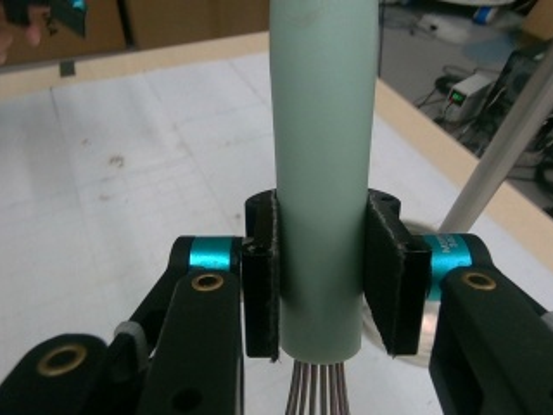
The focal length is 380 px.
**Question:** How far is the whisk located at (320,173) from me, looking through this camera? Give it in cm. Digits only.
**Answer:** 7.9

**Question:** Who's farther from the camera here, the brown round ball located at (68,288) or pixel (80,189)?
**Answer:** no brown round ball visible

